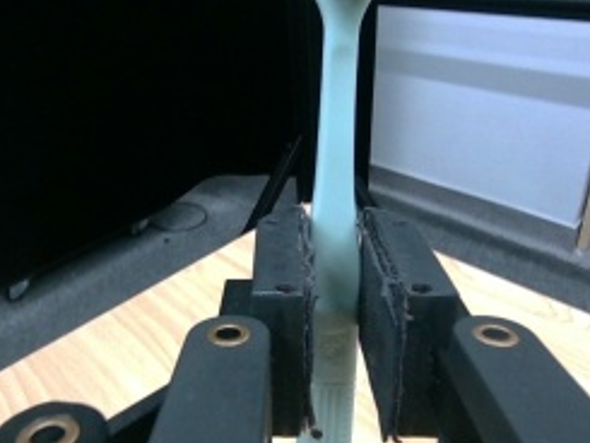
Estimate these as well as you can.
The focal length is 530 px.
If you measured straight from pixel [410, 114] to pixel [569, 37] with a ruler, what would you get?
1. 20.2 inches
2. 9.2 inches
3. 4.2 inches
1. 20.2 inches
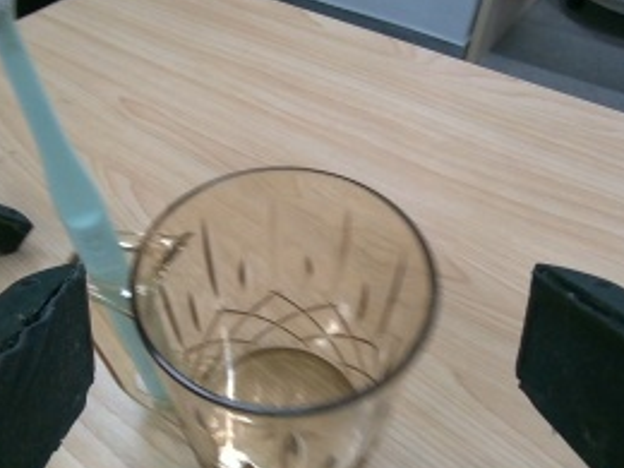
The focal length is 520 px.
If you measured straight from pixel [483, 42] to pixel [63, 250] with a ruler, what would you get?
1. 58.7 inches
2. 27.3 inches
1. 58.7 inches
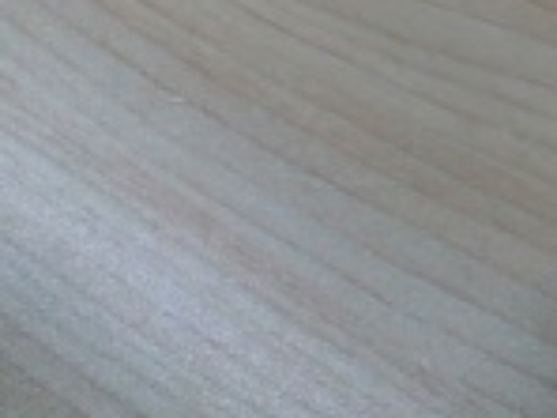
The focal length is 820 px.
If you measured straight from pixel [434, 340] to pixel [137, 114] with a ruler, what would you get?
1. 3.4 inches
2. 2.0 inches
2. 2.0 inches
